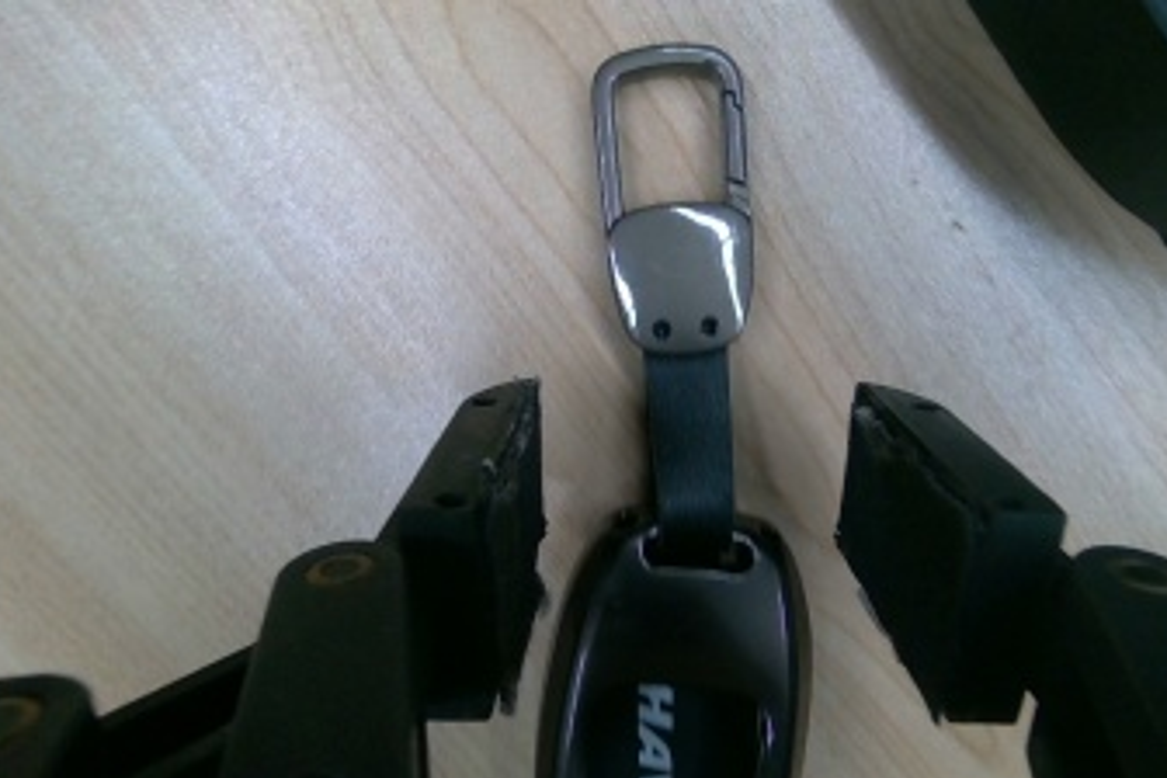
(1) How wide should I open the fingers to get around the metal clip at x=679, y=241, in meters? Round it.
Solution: Around 0.02 m across.
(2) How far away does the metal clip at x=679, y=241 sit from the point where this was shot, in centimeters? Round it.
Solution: I'd say 11 cm.
